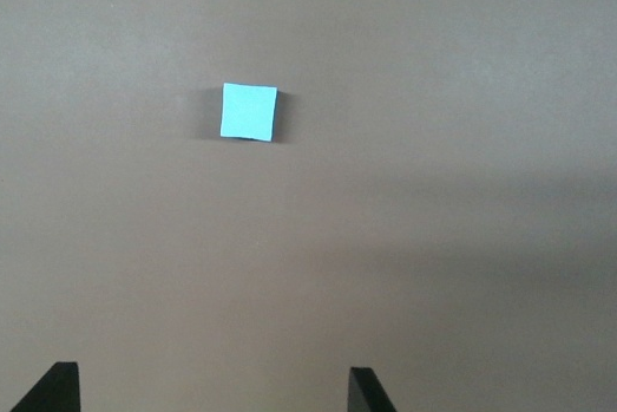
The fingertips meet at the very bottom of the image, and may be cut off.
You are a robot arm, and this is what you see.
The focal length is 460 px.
[request] Tell me how the hand must move, in its own frame, to be at the light blue block. I need it in inches. Round it. Answer in a sentence.
[reply] In the end effector's own frame, reaching the light blue block takes a move of 1 inch to the right, 6 inches up and 15 inches forward.
